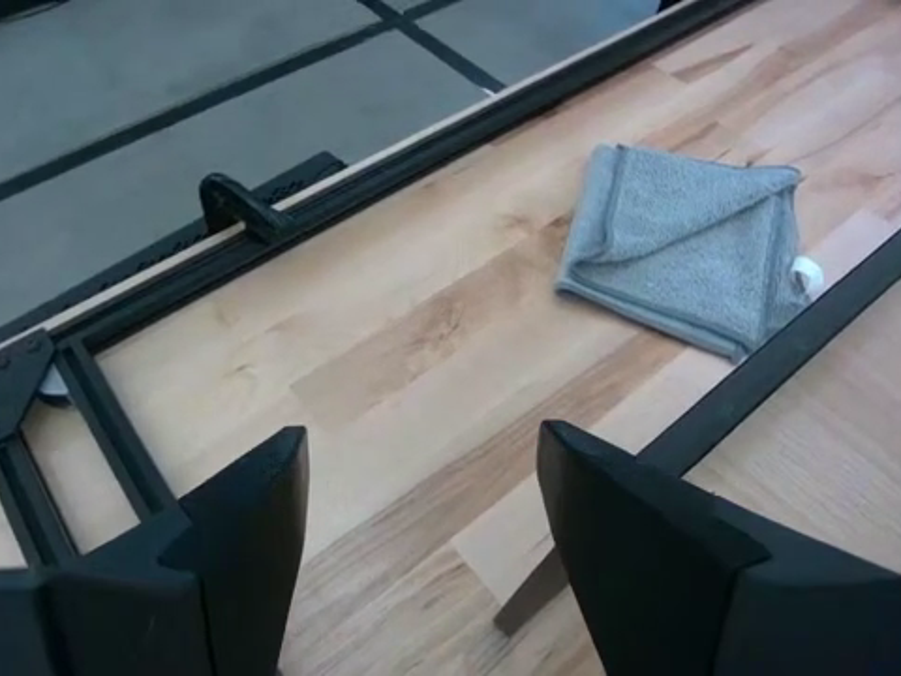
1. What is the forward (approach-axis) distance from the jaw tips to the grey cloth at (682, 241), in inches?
13.1 inches.
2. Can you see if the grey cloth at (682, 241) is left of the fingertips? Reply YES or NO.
NO.
